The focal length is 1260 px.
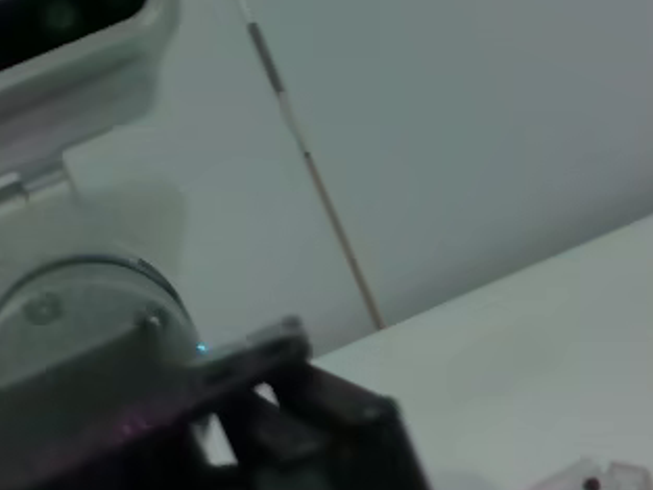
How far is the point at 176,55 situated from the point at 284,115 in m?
0.071

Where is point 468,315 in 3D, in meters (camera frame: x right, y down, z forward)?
(0.082, 0.041, 0.735)

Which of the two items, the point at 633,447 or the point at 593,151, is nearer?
the point at 633,447

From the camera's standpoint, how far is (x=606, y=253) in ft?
2.412

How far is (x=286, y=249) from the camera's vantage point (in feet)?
2.450

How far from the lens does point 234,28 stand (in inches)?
27.28

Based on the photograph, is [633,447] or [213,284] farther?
[213,284]

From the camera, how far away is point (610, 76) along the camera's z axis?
0.736 meters

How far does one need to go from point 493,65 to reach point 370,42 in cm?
7.3

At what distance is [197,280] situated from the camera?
2.445ft

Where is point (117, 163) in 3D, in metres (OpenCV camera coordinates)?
(-0.118, -0.046, 0.711)

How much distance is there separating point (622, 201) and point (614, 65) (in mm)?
84

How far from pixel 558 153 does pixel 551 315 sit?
10.7 cm

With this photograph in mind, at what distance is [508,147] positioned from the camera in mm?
743

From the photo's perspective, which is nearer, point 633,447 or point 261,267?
point 633,447

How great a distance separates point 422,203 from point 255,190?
100 mm

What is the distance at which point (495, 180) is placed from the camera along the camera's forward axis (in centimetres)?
75.0

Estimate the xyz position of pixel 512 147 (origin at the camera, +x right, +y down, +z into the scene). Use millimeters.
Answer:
(108, -57, 743)

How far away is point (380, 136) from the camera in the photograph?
2.393ft

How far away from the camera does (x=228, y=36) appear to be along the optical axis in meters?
0.694

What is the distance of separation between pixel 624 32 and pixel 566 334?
18.0 cm
